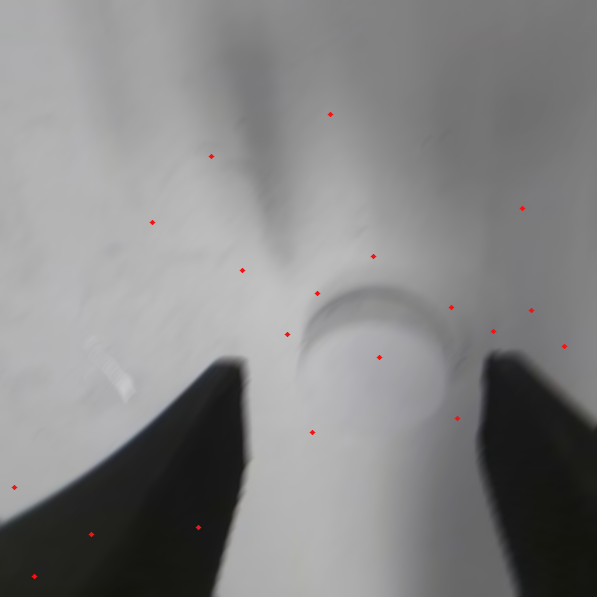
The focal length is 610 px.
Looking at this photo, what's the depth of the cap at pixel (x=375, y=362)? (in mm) 155
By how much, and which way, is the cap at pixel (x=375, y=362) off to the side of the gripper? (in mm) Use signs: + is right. +3
